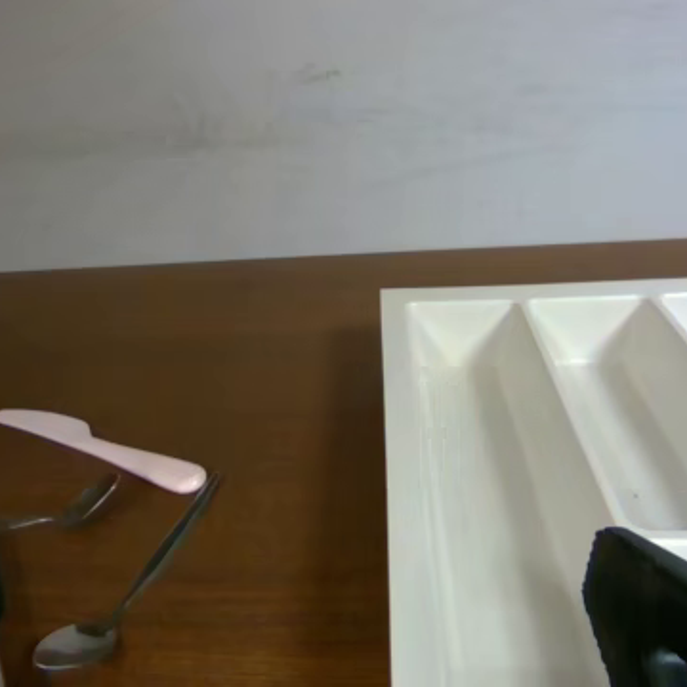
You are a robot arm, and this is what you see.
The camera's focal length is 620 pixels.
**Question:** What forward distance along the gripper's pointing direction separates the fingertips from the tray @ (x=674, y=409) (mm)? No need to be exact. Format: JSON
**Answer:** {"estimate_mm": 228}

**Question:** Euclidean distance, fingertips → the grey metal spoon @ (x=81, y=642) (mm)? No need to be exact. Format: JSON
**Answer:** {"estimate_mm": 220}

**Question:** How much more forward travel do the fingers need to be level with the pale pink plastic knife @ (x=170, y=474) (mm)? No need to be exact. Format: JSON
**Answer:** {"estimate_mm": 220}

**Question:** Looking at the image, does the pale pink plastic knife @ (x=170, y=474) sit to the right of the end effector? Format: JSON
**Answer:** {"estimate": false}

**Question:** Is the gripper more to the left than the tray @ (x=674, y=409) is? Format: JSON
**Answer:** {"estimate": true}

